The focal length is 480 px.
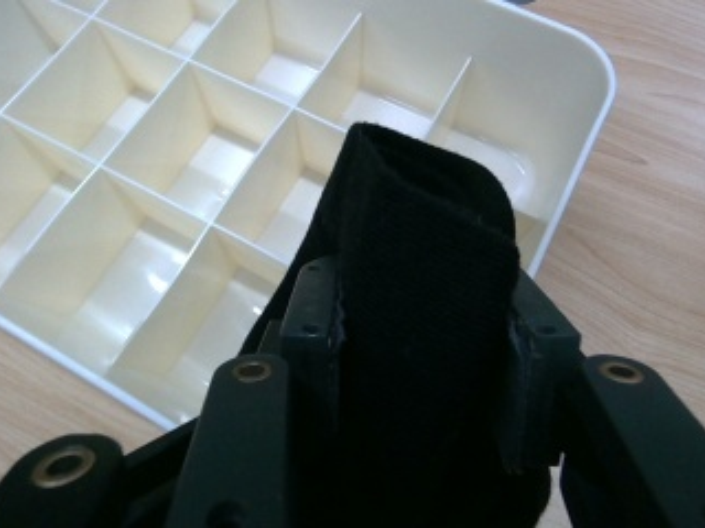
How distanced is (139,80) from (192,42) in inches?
1.65

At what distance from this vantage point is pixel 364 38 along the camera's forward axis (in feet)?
0.780

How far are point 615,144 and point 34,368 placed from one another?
0.313 m

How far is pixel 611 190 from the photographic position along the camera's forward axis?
245mm

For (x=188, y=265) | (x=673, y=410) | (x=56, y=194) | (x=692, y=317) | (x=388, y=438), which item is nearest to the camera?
(x=673, y=410)

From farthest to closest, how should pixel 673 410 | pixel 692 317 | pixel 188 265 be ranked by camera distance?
pixel 692 317
pixel 188 265
pixel 673 410

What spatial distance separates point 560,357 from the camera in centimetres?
7.3

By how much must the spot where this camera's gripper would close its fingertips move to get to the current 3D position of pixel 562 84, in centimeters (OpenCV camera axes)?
(7.7, -8.4, 8.7)

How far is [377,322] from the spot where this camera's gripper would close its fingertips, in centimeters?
3.1

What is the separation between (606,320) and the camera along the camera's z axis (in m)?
0.222

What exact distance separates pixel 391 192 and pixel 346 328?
2.5cm

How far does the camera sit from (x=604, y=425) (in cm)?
6.0

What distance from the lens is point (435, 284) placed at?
3.14 inches

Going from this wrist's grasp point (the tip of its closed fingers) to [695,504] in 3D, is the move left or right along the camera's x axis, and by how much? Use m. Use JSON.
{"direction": "right", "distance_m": 0.022}

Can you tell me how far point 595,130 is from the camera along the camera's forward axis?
0.532ft

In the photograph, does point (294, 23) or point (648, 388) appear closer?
point (648, 388)

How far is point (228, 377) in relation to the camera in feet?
0.231

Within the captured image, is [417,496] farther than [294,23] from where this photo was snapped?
No

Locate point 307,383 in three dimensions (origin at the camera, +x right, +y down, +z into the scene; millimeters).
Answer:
(-7, 19, 76)

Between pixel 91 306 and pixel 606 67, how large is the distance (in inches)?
9.57

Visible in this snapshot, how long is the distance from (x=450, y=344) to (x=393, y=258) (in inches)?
0.68

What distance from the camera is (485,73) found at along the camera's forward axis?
21.9 cm

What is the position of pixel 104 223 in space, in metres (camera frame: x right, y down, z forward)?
(-0.111, -0.018, 0.217)

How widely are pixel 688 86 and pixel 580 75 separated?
129mm

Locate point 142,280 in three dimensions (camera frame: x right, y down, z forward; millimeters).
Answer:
(-101, 8, 232)

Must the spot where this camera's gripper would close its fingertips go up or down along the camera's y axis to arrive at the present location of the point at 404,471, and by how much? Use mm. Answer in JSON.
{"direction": "down", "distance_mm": 28}
